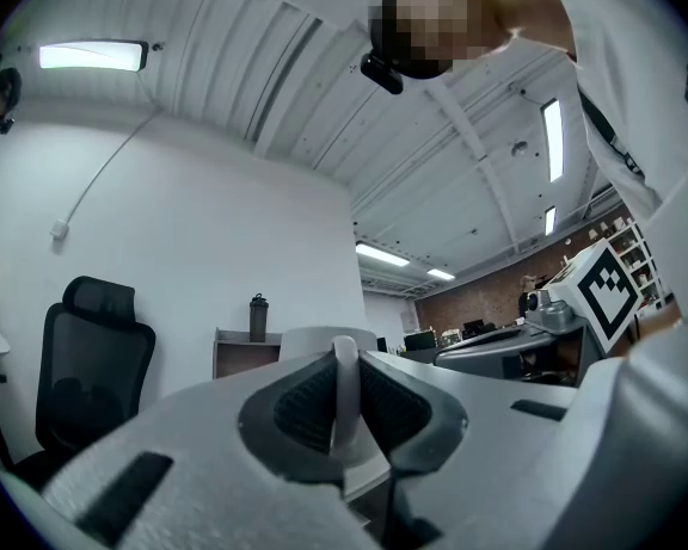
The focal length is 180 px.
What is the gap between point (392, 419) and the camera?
7.7 cm

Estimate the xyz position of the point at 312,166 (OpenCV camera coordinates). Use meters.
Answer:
(-0.329, -1.115, 1.657)

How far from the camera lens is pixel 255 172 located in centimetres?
119.0

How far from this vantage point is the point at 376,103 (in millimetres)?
1117

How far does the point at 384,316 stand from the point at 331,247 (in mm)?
3709

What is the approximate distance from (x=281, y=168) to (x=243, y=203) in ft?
1.875

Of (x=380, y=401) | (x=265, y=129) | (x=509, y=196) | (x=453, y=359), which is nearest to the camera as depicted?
(x=380, y=401)

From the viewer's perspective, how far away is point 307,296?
1103 millimetres

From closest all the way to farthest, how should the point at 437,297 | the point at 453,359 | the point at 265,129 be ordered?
the point at 453,359 < the point at 265,129 < the point at 437,297

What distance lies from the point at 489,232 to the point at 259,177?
3838 millimetres

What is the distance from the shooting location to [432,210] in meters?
2.364

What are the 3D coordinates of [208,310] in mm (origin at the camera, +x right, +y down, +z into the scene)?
(-640, 177, 736)

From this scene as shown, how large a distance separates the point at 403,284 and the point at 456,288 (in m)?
1.823

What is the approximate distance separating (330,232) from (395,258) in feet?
5.128

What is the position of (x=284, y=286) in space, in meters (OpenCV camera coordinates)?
(-0.347, 0.072, 1.033)

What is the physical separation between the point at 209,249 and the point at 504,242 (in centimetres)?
502.7

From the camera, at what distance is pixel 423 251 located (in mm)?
3442

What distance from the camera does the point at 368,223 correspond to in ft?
8.522

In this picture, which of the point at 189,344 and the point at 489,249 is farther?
the point at 489,249

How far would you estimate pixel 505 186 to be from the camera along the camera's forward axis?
1752mm

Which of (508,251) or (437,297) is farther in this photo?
(437,297)

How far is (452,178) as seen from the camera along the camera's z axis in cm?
182.9
